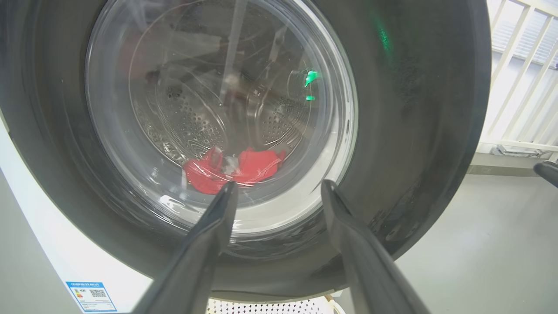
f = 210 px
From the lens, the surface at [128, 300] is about 40.9 centimetres away.
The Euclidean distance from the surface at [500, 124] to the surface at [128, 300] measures 198.9 centimetres.
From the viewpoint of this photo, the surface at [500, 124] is 128.6 centimetres away.
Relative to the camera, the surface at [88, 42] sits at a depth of 21.9 centimetres.
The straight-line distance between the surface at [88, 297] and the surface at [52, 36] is 46.9 centimetres.
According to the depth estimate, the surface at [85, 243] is 33.0 centimetres from the camera.
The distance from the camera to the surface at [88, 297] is 39.0 centimetres.
